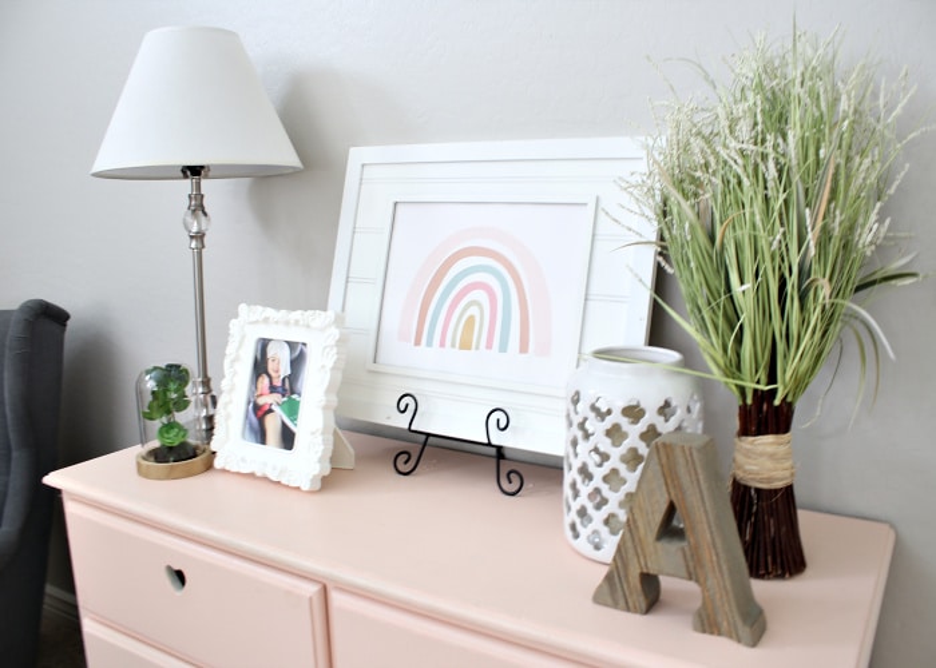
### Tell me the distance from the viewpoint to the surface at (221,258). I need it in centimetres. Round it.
164 cm

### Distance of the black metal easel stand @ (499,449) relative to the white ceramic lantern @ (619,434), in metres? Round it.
0.25 m

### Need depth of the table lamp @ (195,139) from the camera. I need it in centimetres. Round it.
132 cm

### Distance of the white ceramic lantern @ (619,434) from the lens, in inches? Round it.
41 in

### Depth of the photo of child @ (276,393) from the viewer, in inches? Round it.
52 in

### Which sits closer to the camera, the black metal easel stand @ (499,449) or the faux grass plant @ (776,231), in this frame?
The faux grass plant

